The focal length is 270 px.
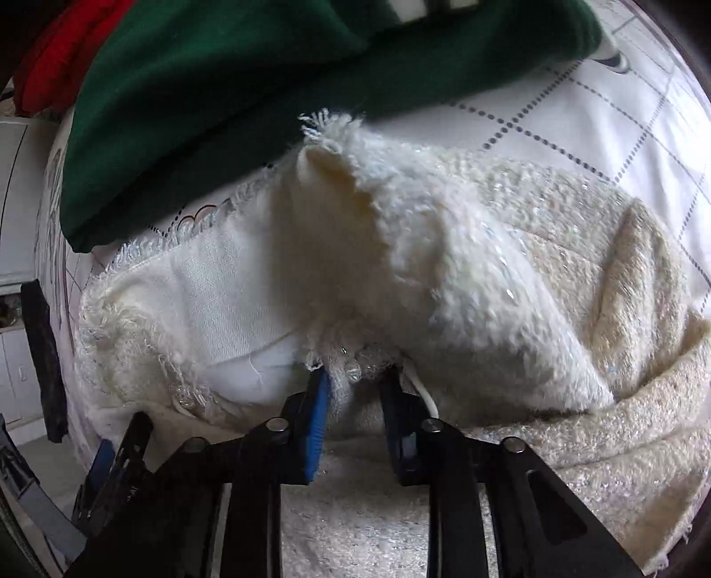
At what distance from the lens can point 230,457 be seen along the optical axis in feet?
0.202

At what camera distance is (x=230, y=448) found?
65mm

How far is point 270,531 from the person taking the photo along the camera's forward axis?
39 mm
